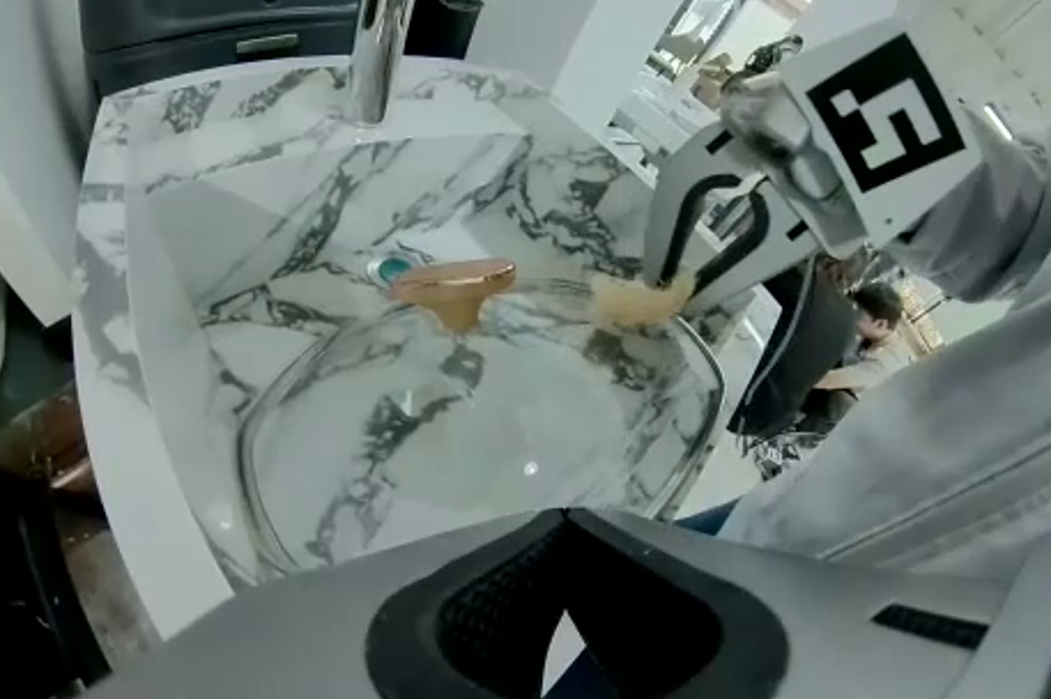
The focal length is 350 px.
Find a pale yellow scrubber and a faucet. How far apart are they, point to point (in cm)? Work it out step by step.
Pale yellow scrubber: at (631, 304), depth ≈ 19.8 cm
Faucet: at (369, 63), depth ≈ 22.3 cm
Difference across the image ≈ 29.3 cm
Depth difference = 22.3 - 19.8 = 2.5 cm
Distance = √(difference across the image² + depth difference²) = √(29.3² + 2.5²) = 29.4 cm
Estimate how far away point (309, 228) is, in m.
0.277
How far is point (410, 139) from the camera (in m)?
0.281
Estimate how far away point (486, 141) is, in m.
0.350
